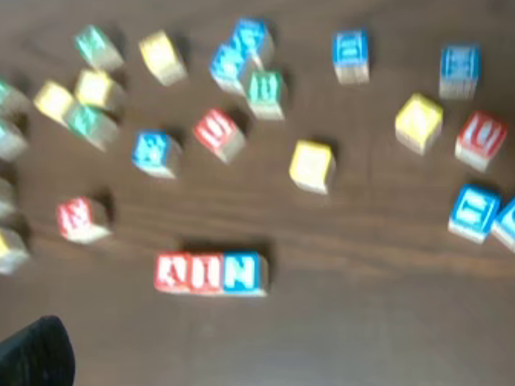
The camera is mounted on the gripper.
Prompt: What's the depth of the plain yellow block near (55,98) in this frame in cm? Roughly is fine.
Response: about 50cm

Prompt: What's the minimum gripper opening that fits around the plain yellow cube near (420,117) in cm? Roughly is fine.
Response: about 4cm

